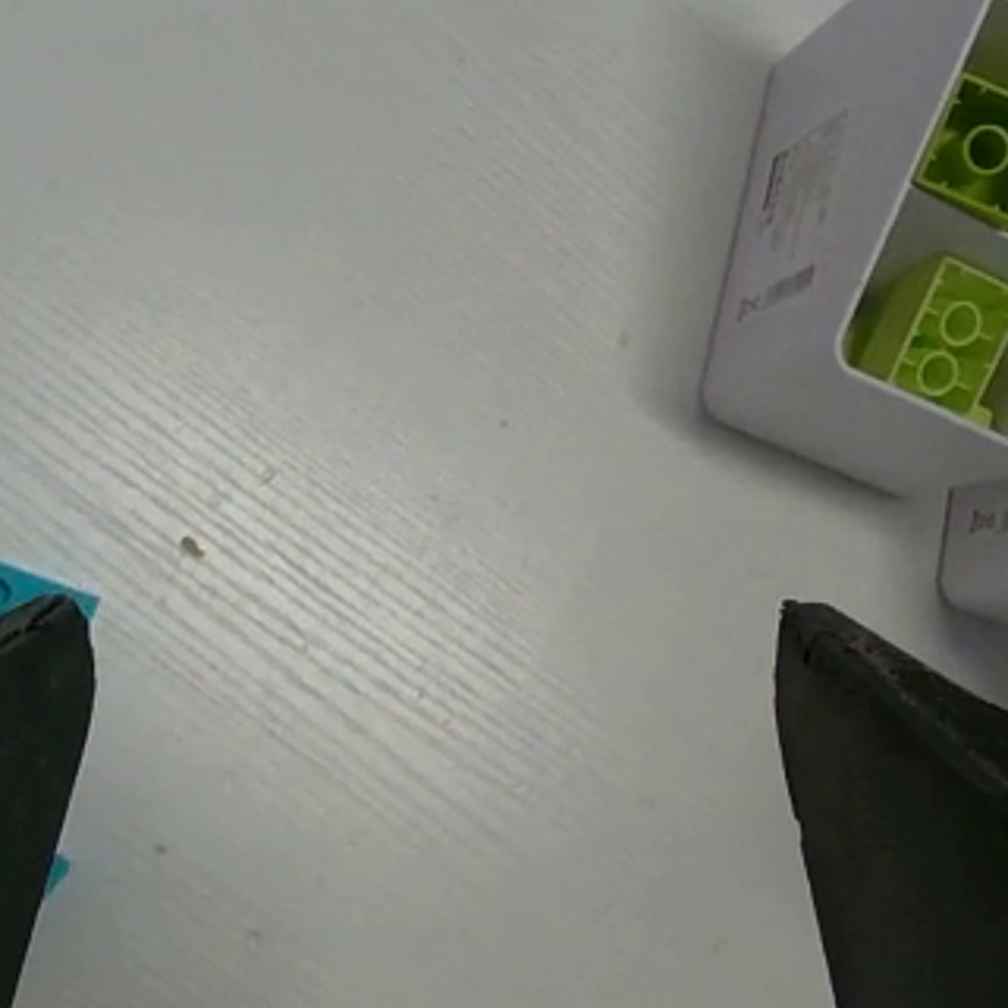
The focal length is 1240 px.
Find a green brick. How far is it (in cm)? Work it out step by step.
Location: (940, 321)
Edges: (914, 391), (969, 264)
Span in pixels = sqrt((969 - 914)**2 + (391 - 264)**2) = 138 px
True span ~ 4.0 cm
Distance = focal length * true span / span in pixels = 1240 * 4.0 / 138 = 35.9 cm
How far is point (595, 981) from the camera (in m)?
0.36
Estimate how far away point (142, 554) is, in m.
0.33
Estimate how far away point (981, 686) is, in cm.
43.0
